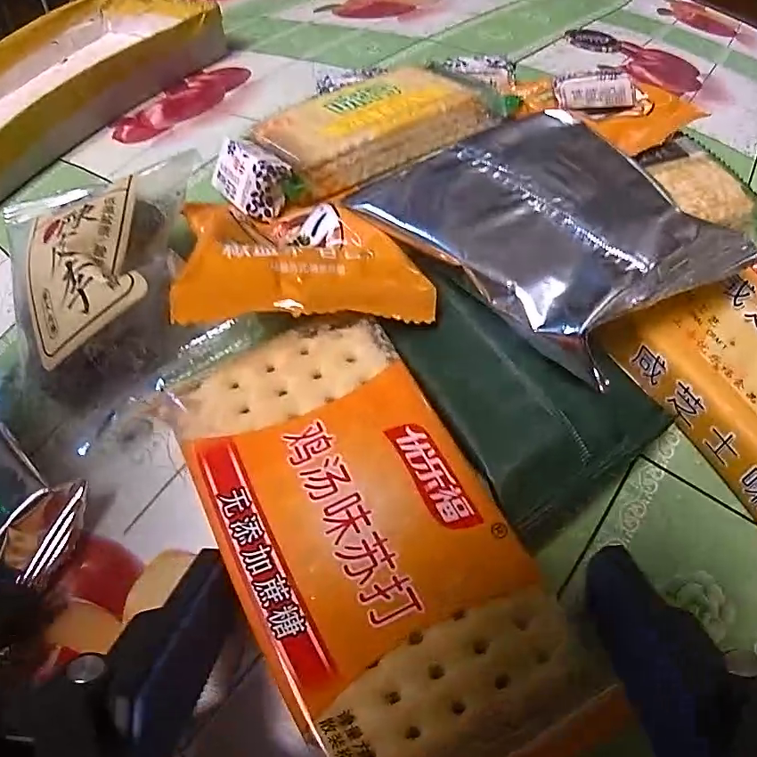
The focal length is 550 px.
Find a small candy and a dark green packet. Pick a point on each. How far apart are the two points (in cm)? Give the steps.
Small candy: at (249, 176), depth ≈ 17.0 cm
Dark green packet: at (541, 437), depth ≈ 12.9 cm
Gap across the image ≈ 12.2 cm
Depth gap = 17.0 - 12.9 = 4.1 cm
Distance = √(gap across the image² + depth gap²) = √(12.2² + 4.1²) = 12.9 cm
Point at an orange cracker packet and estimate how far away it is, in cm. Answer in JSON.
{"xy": [313, 261], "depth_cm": 13.1}
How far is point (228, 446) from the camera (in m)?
0.117
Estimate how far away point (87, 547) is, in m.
0.124
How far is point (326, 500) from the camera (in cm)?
10.9
